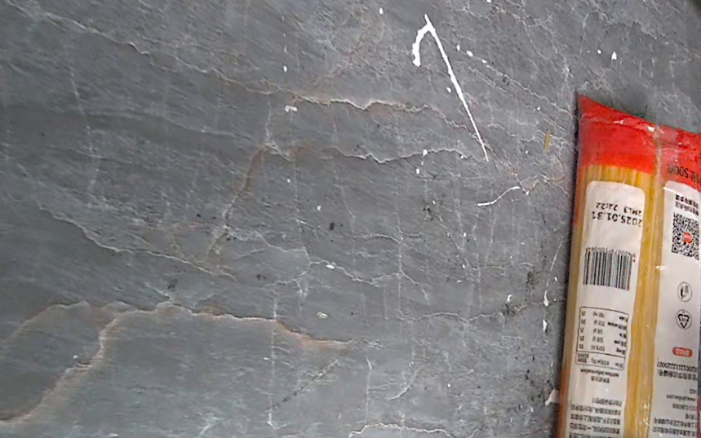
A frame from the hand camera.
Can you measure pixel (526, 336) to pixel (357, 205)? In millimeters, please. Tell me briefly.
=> The vector from pixel (526, 336) to pixel (357, 205) has a length of 114 mm.
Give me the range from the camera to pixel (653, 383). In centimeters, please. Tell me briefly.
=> The camera sees pixel (653, 383) at a depth of 26.2 cm.
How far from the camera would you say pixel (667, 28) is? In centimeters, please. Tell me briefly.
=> In camera coordinates, pixel (667, 28) has a depth of 38.7 cm.
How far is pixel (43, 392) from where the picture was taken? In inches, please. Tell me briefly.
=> The depth of pixel (43, 392) is 7.4 in.
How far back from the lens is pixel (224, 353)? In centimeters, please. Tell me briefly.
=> Measured from the camera, pixel (224, 353) is 21.0 cm away.
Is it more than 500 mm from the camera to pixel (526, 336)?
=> no
